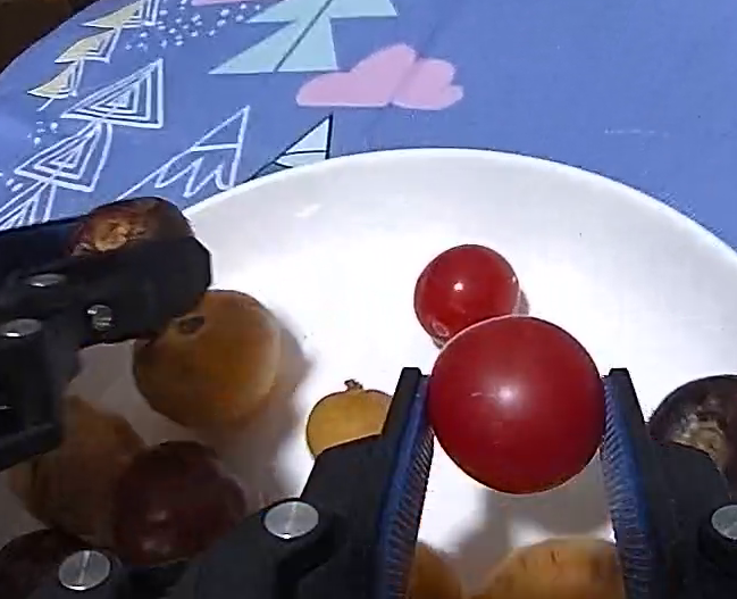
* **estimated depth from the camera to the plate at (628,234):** 0.188 m.
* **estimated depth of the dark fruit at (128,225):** 0.168 m.
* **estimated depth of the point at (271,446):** 0.210 m.
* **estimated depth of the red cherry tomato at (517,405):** 0.110 m.
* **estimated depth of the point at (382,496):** 0.092 m.
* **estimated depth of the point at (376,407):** 0.179 m.
